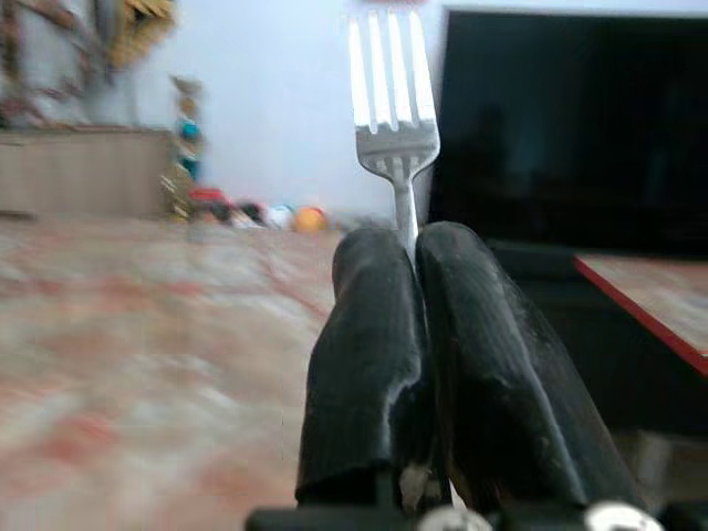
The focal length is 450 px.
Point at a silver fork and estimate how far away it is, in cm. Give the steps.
Position in the image: (399, 141)
Edge pixels: (357, 140), (437, 133)
Apparent span = √((437 - 357)² + (140 - 133)²) = 80 px
Real span ≈ 2.1 cm
Distance = focal length · real span / apparent span = 450 · 2.1 / 80 = 11.8 cm
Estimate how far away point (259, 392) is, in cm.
35.6
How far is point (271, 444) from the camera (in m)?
0.298
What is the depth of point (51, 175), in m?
0.947
